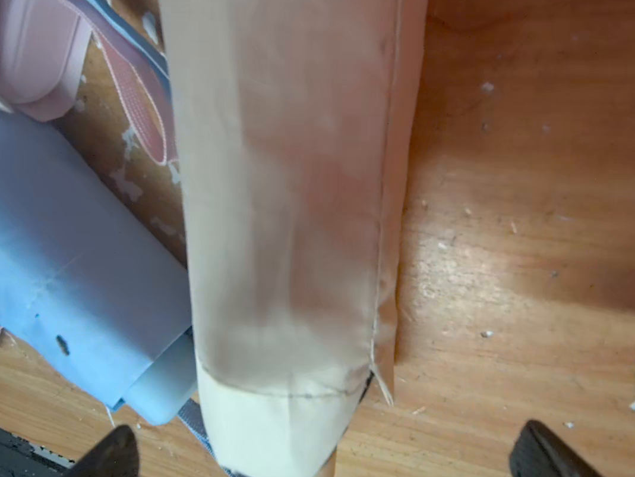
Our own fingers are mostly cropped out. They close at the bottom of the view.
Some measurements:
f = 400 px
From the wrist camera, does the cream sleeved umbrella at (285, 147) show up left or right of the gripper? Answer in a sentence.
The lateral correction needed for the cream sleeved umbrella at (285, 147) is to the left.
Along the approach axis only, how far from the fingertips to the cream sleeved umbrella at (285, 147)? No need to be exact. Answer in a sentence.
The along-axis distance from the fingertips to the cream sleeved umbrella at (285, 147) works out to 18 mm.
